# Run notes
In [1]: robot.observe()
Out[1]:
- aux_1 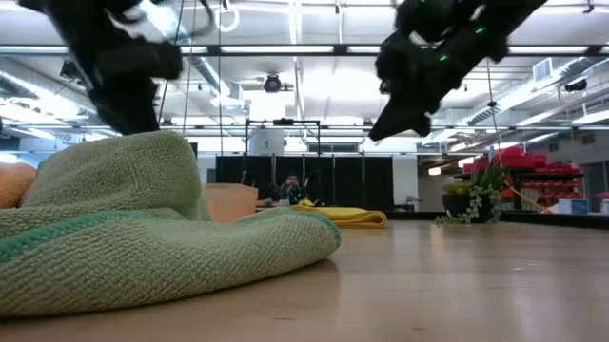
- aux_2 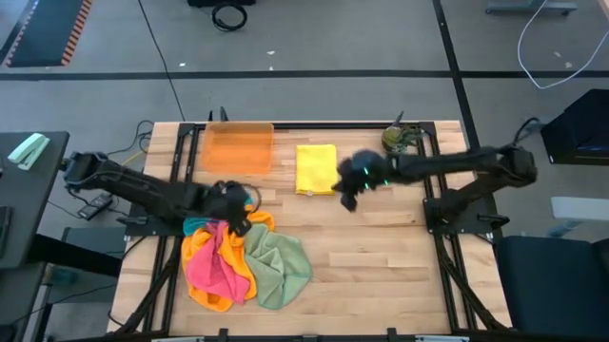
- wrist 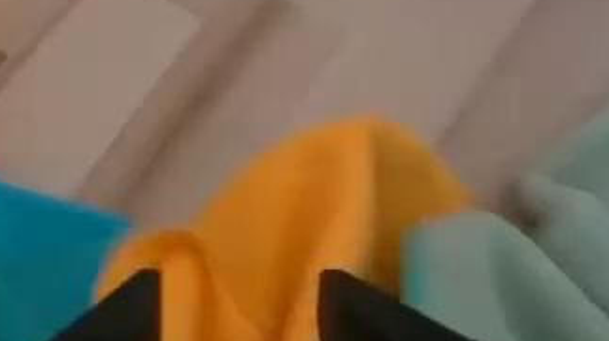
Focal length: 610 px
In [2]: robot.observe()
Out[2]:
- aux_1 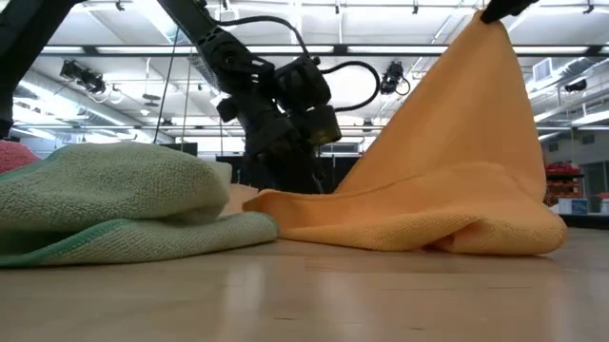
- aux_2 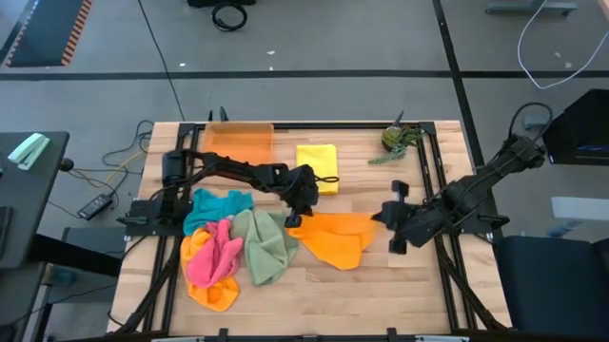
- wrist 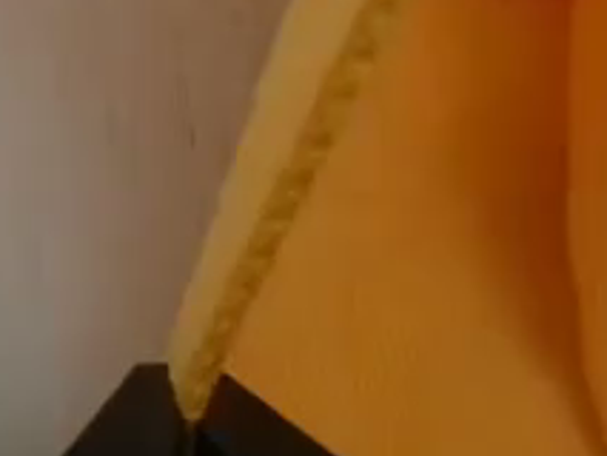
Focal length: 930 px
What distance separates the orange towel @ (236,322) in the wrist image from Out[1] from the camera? 16.3 centimetres.
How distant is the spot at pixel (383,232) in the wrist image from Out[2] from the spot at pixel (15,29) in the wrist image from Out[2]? 6.2 centimetres.
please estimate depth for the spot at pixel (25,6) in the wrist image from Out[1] 20.9 centimetres.
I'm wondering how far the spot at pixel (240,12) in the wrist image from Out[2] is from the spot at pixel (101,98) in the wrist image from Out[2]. 2.8 centimetres.
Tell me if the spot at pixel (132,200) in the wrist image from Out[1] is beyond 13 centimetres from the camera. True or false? True.
